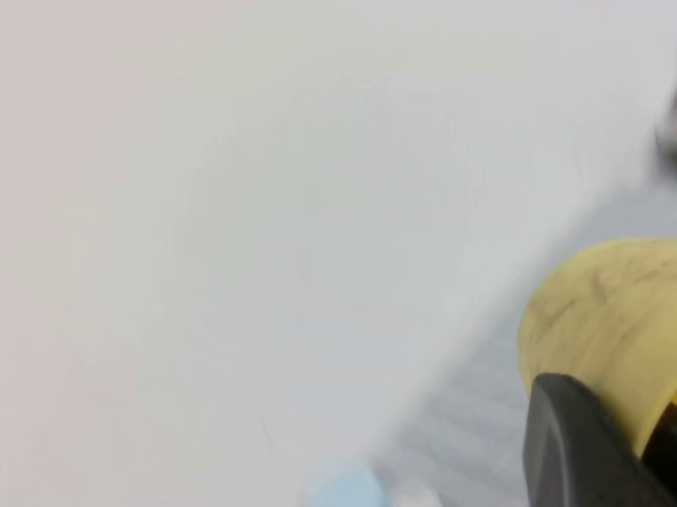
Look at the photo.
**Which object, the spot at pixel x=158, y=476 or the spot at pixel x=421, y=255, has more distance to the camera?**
spot at pixel x=421, y=255

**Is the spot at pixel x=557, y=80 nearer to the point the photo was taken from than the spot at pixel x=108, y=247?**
Nope

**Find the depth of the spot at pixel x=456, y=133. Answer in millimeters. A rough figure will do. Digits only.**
576

